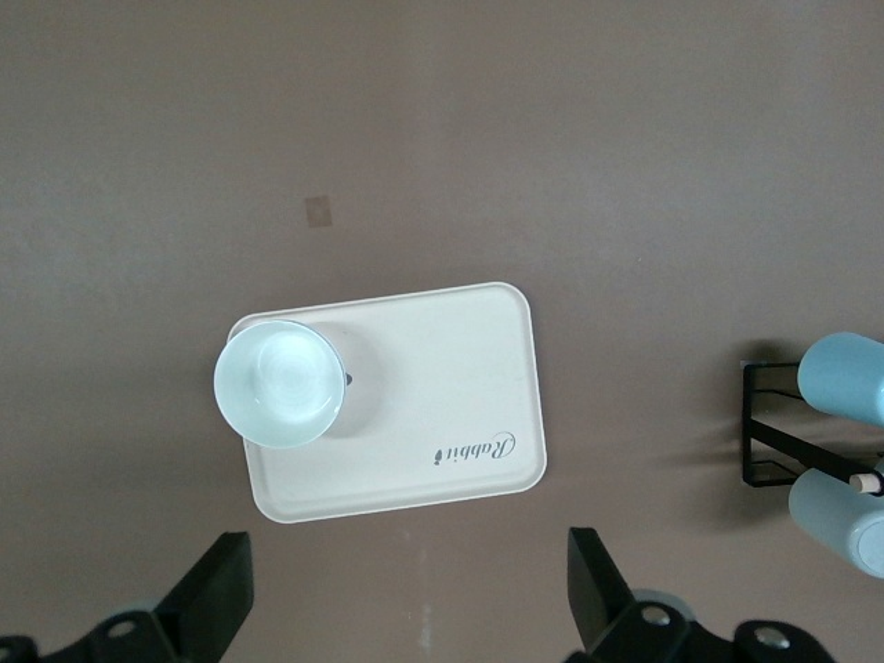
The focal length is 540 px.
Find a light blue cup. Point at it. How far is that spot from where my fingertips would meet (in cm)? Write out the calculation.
Where the fingertips would meet: pixel (412, 539), depth ≈ 16.4 cm
Light blue cup: pixel (281, 376), depth ≈ 53.1 cm
Ahead = object depth - fingertip depth = 53.1 - 16.4 = 36.7 cm
Right of the fingertips ≈ -15.4 cm
Down from the fingertips ≈ -2.4 cm
Distance = √(ahead² + right² + down²) = √(36.7² + (-15.4)² + (-2.4)²) = 39.9 cm
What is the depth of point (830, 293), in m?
0.56
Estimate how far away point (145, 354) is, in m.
0.54
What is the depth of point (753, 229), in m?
0.55
